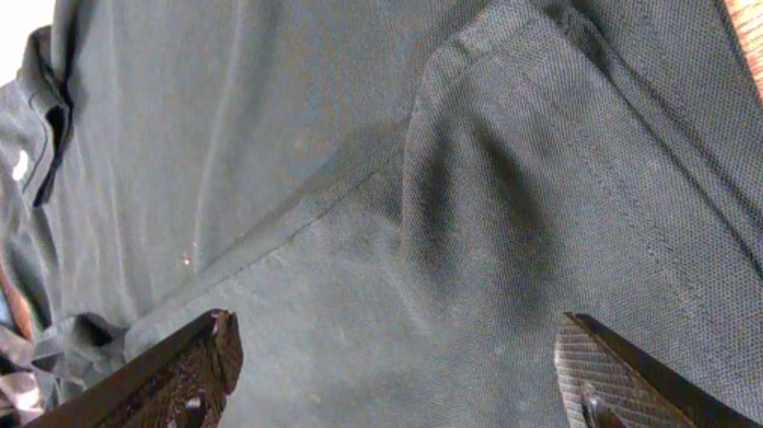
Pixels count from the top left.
how far is the black garment seen at [370, 189] off the gripper centerline, left or right? In mm, please. Roughly is fine.
left: 12 millimeters
What forward advance puts the fingertips level with the black garment seen at [370, 189]?
[A] 196 millimeters [B] 104 millimeters [C] 369 millimeters [D] 55 millimeters
B
